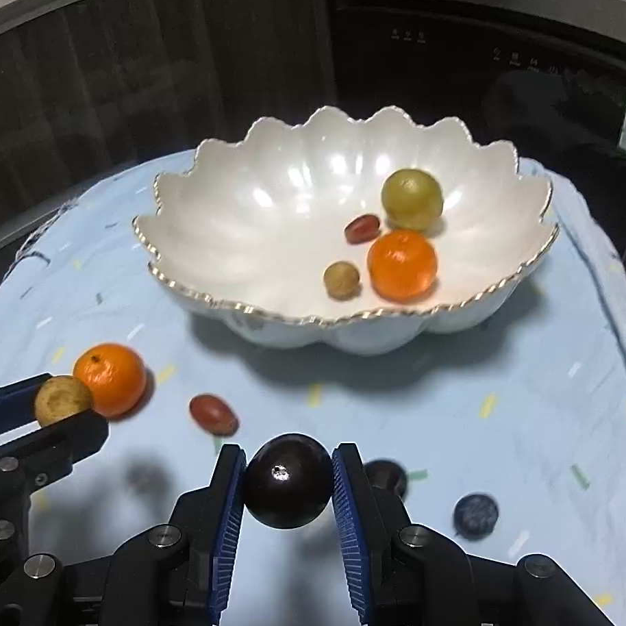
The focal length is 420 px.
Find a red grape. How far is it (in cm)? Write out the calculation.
Pixel: (213, 414)
Endpoints: (194, 397), (233, 435)
Span in the image = √((233 − 194)² + (435 − 397)²) = 54 px
Physical span ≈ 2.9 cm
Distance from the camera = focal length × physical span ÷ span in the image = 420 × 2.9 ÷ 54 = 22.6 cm
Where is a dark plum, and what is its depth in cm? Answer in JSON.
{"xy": [288, 489], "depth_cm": 10.7}
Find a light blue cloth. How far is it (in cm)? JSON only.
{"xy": [520, 419], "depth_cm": 19.7}
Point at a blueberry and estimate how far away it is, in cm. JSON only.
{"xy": [474, 515], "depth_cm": 16.0}
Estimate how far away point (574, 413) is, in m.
0.19
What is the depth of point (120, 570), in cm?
6.5
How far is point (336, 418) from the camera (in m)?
0.22
